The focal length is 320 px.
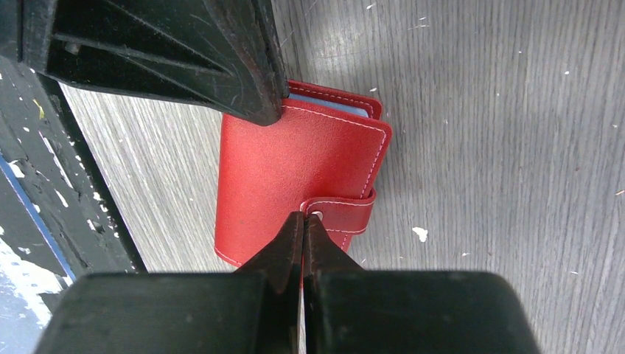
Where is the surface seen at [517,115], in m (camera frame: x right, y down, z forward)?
(0.093, -0.029, 0.140)

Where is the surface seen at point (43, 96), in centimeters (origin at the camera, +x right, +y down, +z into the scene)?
(-15.4, -4.9, 18.3)

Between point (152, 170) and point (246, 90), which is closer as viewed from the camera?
point (246, 90)

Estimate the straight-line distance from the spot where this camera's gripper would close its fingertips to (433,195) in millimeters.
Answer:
70

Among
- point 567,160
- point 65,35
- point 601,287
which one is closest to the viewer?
point 65,35

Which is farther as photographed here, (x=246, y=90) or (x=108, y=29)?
(x=246, y=90)

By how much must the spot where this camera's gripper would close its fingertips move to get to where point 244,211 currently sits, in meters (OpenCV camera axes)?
(-0.030, -0.002, 0.015)

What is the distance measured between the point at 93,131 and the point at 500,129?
220 mm

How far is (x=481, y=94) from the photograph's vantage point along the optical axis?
14.0cm

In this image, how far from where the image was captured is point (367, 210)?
0.494 ft

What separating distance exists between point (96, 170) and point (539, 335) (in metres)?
0.29

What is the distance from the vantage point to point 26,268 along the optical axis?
253 mm

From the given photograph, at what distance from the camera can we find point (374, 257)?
18.8cm

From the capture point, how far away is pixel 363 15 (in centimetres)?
13.5

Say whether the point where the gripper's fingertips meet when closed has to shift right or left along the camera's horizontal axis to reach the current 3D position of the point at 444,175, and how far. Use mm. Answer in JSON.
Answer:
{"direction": "right", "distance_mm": 71}

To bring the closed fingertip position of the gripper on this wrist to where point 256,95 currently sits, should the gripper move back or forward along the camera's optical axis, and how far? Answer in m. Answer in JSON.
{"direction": "back", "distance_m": 0.033}

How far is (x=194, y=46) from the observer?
0.09 metres

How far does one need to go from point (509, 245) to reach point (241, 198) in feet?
0.47

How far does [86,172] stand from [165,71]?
136 millimetres

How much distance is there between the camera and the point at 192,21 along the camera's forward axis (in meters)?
0.09

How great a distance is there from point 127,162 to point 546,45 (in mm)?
220

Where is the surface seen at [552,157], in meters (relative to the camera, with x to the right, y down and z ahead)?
(0.112, -0.011, 0.145)

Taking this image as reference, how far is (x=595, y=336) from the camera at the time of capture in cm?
18.3

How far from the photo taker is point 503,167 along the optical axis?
0.496 ft

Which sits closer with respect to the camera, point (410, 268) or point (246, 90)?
point (246, 90)

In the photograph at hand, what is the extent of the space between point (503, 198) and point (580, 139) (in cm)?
4.0

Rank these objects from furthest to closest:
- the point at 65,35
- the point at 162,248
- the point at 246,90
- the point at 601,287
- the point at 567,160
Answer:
the point at 162,248 → the point at 601,287 → the point at 567,160 → the point at 246,90 → the point at 65,35
